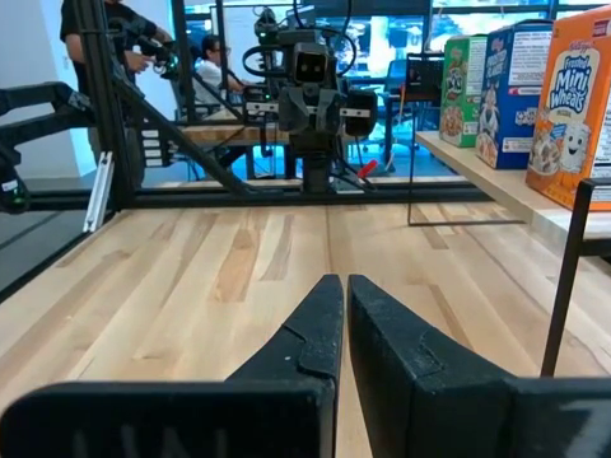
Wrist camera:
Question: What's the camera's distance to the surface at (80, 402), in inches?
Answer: About 1.4 inches.

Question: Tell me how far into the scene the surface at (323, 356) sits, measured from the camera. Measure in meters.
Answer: Somewhere near 0.065 meters.

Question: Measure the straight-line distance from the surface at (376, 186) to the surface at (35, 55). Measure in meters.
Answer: About 3.742 meters.

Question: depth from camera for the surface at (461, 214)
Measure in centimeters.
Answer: It's 70.2 centimeters away.

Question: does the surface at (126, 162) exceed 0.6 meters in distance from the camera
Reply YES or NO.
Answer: YES

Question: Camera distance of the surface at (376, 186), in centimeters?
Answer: Roughly 80.6 centimeters from the viewpoint.

